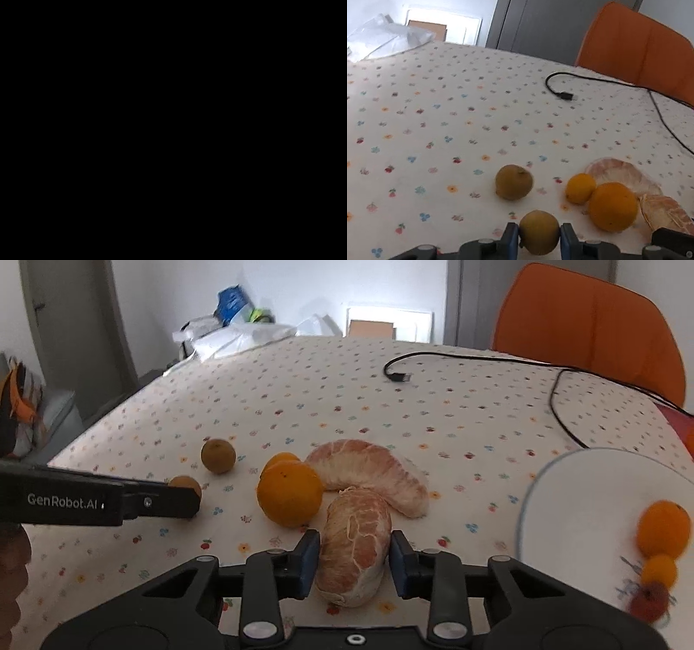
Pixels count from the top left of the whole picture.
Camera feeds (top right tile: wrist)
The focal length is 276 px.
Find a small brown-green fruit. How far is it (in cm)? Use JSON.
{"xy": [539, 232], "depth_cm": 14.1}
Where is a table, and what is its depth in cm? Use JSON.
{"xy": [403, 124], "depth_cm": 23.0}
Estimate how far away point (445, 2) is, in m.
1.33
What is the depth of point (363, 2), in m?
1.18
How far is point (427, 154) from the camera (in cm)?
21.2
